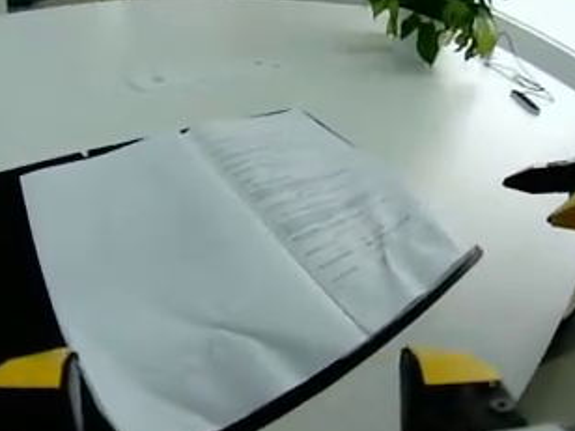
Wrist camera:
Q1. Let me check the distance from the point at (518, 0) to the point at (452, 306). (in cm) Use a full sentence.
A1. Between the point at (518, 0) and the point at (452, 306), the distance is 246.7 cm.

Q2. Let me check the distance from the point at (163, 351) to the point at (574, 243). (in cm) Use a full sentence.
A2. Between the point at (163, 351) and the point at (574, 243), the distance is 53.3 cm.

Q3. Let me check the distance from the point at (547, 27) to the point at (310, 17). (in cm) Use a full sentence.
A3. Between the point at (547, 27) and the point at (310, 17), the distance is 180.5 cm.

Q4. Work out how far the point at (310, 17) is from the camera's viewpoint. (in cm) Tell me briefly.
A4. The camera depth at the point at (310, 17) is 108.0 cm.

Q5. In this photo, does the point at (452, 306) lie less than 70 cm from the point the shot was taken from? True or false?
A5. True.

